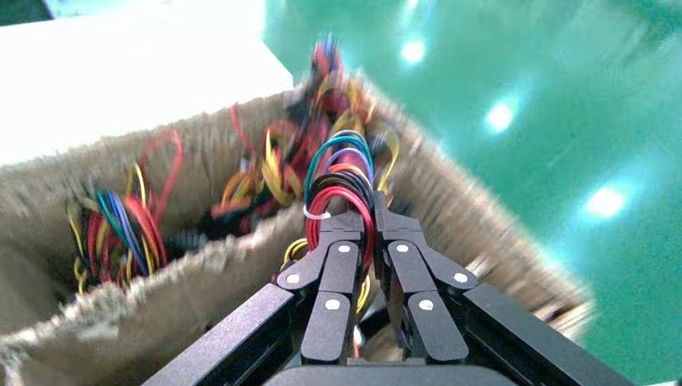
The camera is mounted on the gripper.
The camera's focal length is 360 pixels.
Operator: I'd like the distance from the camera to the point at (371, 130). I need it in m.
Robot: 0.290
Operator: The point at (343, 322) and the point at (416, 249): which of them is farther from the lens?
Robot: point at (416, 249)
Operator: What is the direct line distance between the point at (200, 216) and the point at (544, 350), in m?
Robot: 0.273
Operator: For the point at (463, 305) and the point at (458, 186), which is farther from the camera?
Robot: point at (458, 186)
